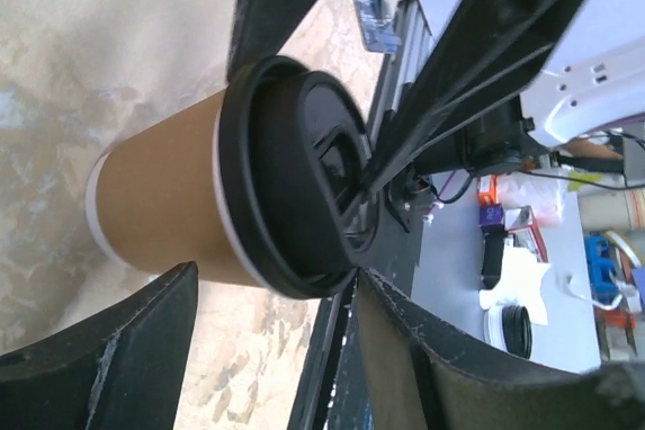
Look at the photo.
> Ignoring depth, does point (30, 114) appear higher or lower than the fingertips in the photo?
higher
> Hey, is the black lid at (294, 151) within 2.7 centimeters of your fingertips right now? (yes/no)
no
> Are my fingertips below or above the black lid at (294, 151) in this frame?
below
